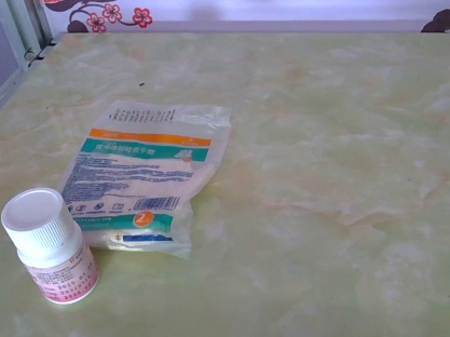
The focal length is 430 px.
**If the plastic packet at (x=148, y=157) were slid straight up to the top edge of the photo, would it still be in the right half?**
no

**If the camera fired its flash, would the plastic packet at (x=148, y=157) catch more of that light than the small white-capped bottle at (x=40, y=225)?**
no

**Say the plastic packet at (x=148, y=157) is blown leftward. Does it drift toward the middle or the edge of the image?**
the edge

